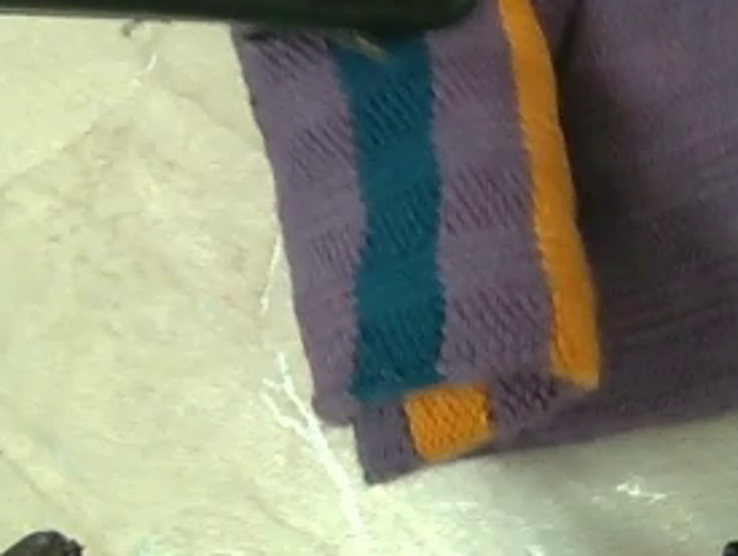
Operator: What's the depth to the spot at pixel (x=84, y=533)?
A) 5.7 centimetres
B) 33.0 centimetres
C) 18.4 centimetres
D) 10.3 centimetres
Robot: C
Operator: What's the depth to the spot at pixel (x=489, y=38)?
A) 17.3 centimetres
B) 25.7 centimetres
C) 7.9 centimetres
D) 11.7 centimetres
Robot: D
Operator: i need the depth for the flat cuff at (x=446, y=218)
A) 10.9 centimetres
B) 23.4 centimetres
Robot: A
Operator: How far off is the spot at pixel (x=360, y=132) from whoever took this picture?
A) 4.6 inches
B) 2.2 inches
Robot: A
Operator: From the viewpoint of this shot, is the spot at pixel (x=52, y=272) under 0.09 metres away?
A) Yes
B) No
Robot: B
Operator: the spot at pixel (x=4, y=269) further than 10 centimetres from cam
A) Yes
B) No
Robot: A
